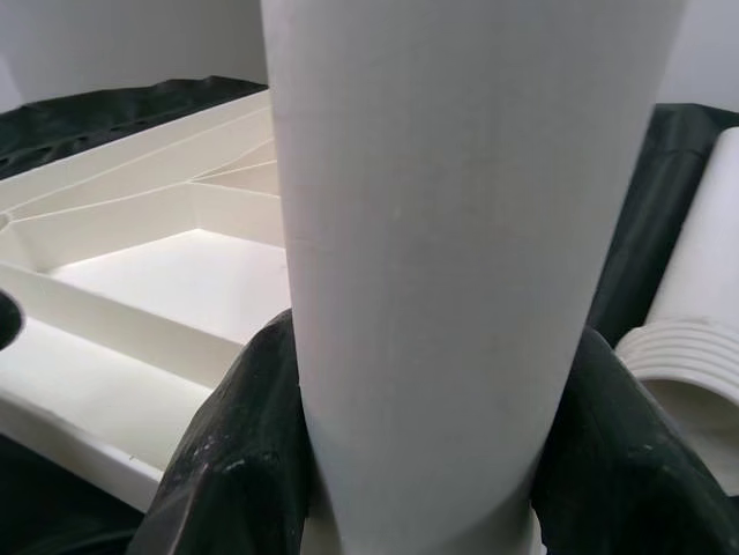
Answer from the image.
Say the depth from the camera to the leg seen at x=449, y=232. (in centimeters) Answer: 4.9
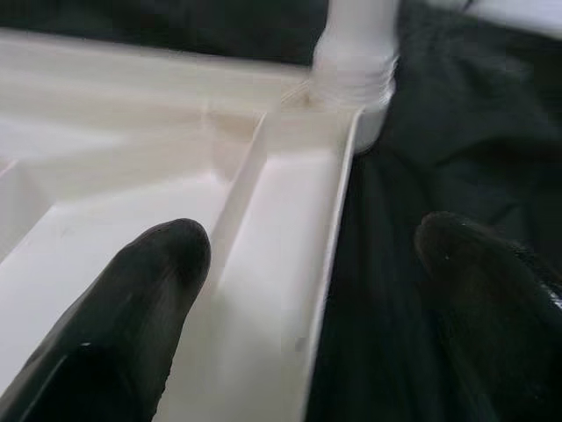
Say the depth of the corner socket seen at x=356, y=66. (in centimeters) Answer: 20.0
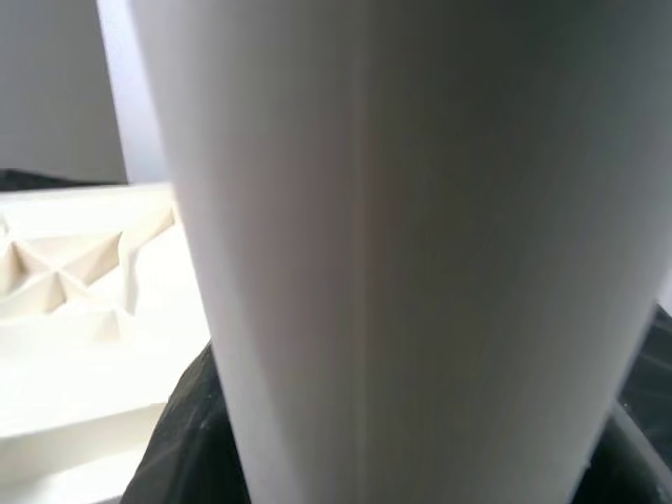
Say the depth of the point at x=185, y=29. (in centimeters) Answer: 4.5
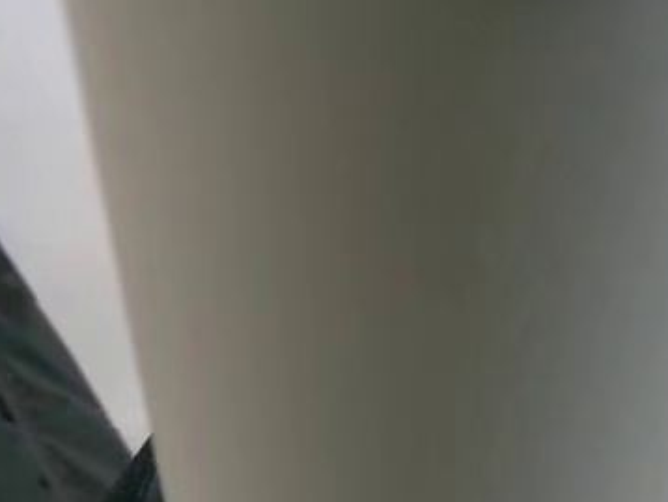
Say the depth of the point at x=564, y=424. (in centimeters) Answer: 4.9
